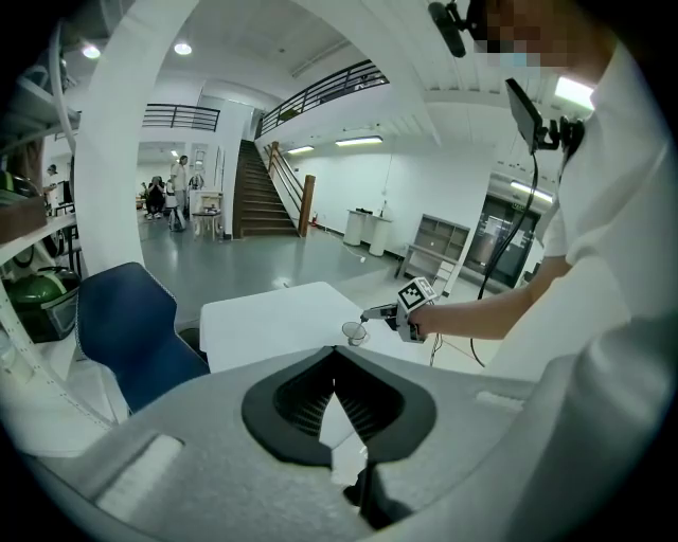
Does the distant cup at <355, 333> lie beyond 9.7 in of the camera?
Yep.
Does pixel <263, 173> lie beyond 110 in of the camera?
Yep.
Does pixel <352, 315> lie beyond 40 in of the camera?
Nope.
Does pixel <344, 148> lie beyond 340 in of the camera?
Nope.
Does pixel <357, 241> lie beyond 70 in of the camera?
Yep.
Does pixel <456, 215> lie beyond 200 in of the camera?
Nope.
